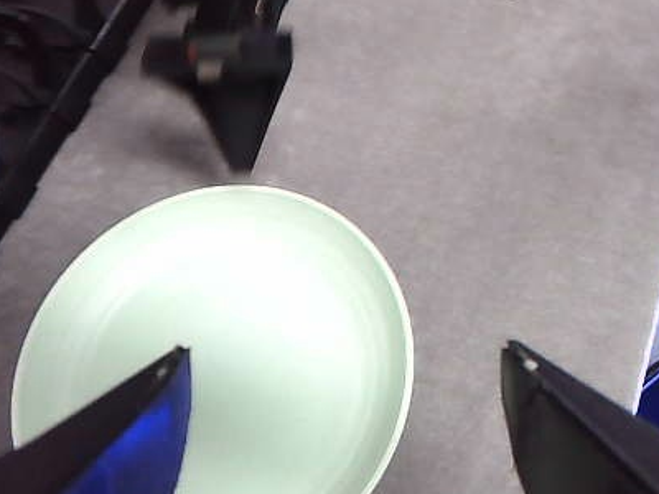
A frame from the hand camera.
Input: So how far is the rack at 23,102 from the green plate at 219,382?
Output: 226 millimetres
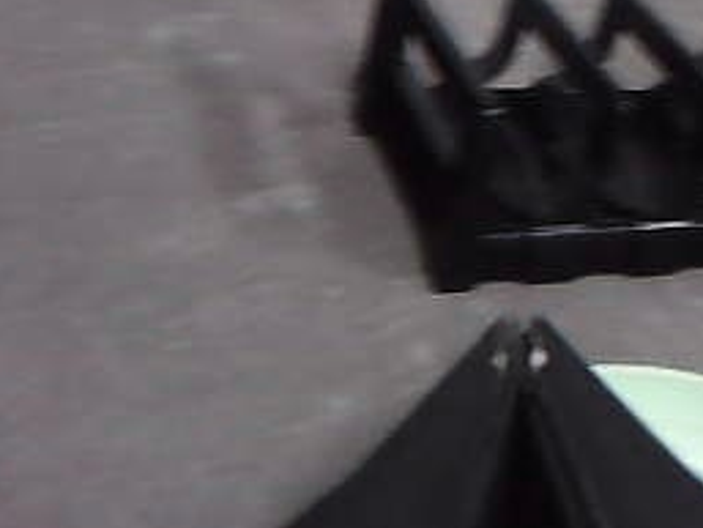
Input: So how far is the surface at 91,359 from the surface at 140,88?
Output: 166 millimetres
